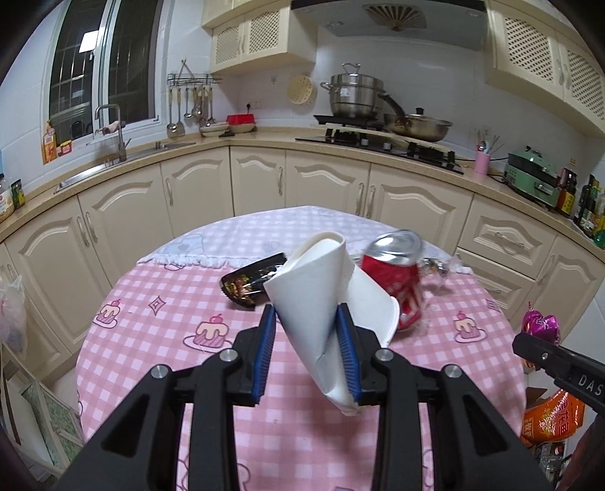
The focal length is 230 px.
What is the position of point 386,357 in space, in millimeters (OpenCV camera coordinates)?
(29, 37, 72)

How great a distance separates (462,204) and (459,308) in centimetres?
60.4

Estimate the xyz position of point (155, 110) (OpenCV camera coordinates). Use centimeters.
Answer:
(-105.9, -101.5, 117.5)

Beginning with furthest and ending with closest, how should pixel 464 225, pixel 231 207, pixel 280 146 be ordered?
pixel 231 207 > pixel 280 146 > pixel 464 225

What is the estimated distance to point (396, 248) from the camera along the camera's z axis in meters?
0.202

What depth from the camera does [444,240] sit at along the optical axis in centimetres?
78.1

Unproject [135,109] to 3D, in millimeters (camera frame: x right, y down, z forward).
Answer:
(-1161, -988, 1052)

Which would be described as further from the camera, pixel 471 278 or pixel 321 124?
pixel 321 124

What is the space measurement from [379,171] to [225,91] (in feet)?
5.102

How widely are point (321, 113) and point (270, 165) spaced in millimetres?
634

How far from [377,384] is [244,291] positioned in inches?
8.47

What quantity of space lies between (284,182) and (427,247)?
839 mm

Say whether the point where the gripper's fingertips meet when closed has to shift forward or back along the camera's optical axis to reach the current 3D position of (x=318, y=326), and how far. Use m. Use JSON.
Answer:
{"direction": "back", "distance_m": 0.029}

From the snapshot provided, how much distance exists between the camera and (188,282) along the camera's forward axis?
0.939 feet

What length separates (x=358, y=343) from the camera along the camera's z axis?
3.31 inches

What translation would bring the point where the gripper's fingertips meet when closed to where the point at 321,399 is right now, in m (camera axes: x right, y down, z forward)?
(0.015, 0.090, 0.039)

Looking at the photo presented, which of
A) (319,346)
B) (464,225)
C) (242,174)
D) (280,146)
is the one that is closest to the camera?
(319,346)

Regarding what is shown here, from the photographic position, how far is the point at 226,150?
3.873ft

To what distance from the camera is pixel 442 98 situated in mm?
908

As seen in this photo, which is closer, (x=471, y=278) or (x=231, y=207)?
(x=471, y=278)

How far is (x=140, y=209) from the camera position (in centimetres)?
86.3

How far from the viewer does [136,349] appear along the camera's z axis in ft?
0.610

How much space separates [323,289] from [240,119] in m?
1.840

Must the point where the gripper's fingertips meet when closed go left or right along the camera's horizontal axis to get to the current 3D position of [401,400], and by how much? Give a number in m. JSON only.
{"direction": "right", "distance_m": 0.028}

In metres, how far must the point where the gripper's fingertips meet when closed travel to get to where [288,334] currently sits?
0.020

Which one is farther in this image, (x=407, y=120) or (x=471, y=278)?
(x=407, y=120)

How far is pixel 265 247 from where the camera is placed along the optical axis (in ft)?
1.194
